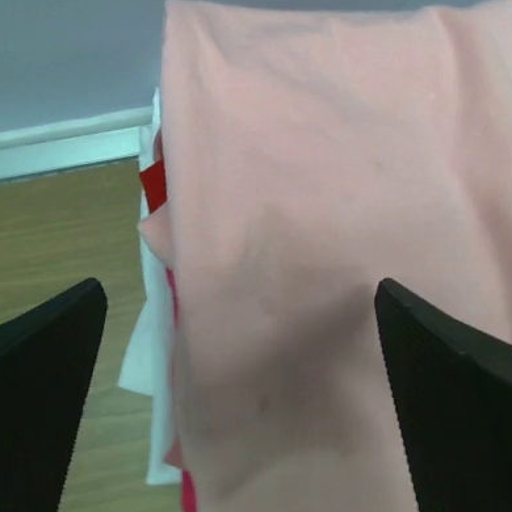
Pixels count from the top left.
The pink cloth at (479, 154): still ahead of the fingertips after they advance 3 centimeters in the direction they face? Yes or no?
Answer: yes
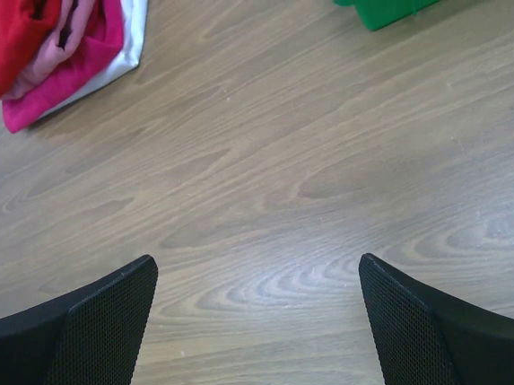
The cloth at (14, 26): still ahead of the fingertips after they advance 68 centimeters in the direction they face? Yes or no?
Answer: no
